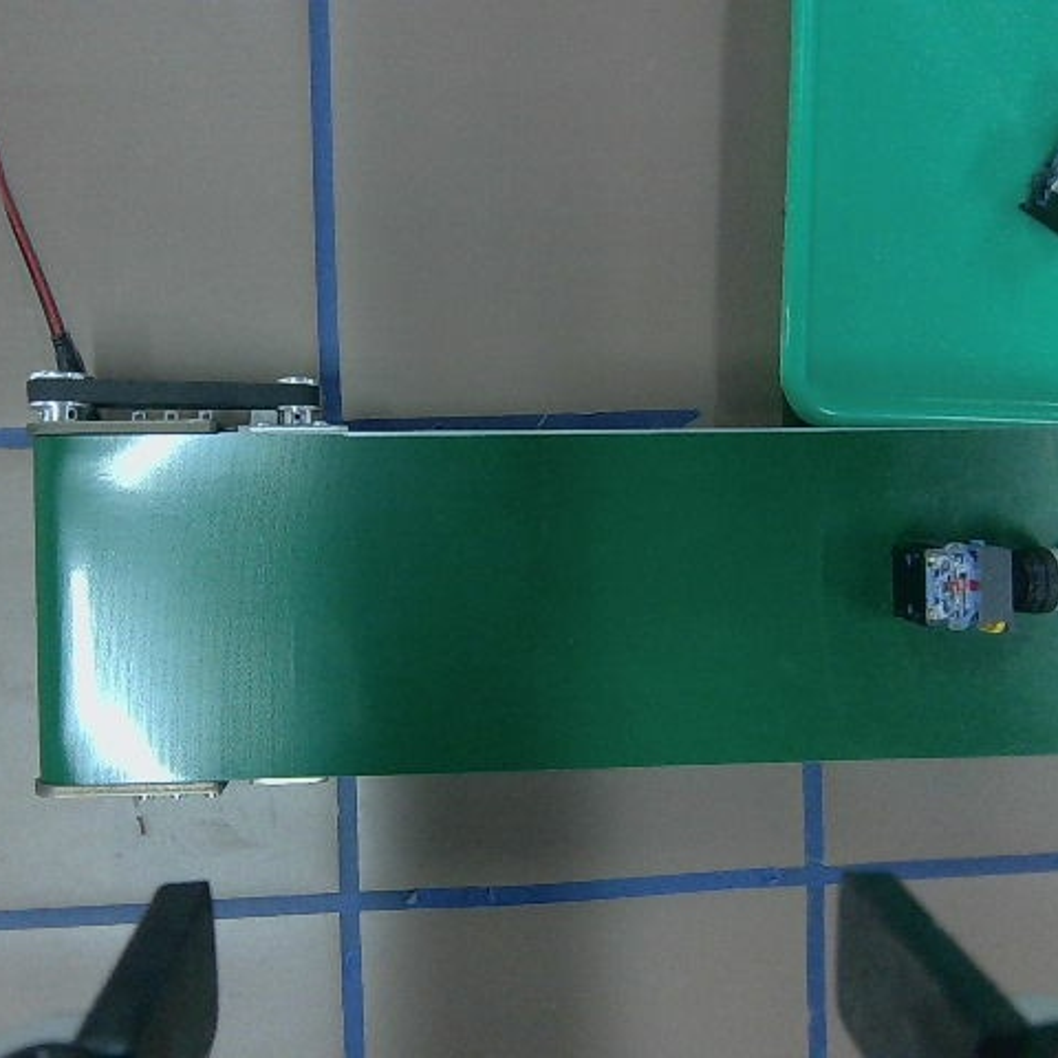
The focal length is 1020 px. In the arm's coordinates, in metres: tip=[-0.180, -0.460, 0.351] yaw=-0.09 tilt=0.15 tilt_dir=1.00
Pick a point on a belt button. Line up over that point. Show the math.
Belt button: at (981, 585)
Going straight down, the gripper lands at: (428, 678)
Gap right in the image ≈ 0.236 m
Gap up in the image ≈ 0.034 m
Image right, in the arm's axes = (cos(yaw), sin(yaw)) = (cos(-0.09), sin(-0.09)) = (0.996, -0.090)
Image up, in the arm's axes = (-sin(yaw), cos(yaw)) = (0.090, 0.996)
Move = gap right × image right + gap up × image up = 0.236 × (0.996, -0.090) + 0.034 × (0.090, 0.996) = (0.238, 0.013) m
Goal = tip + move = (-0.180, -0.460) + (0.238, 0.013) = (0.058, -0.447) m
Length of the move = √(0.238² + 0.013²) = 0.238 m
Lined up before the move (within 0.02 m)? 0.238 ≥ 0.02, so no
